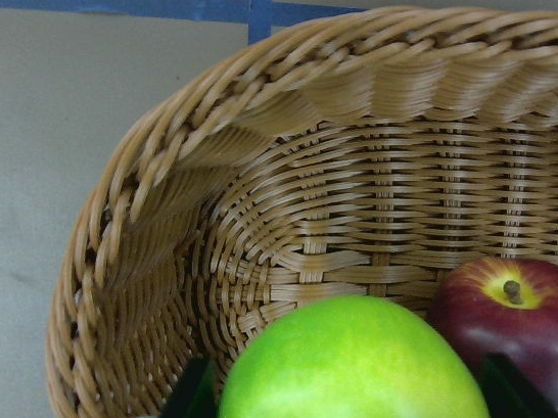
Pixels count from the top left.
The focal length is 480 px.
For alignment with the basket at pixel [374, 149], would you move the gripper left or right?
right
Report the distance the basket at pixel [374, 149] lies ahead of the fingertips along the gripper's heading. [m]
0.065 m
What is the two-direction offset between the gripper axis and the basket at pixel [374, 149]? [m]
0.017 m to the right, then 0.073 m up
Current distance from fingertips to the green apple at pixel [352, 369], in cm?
3.4 cm
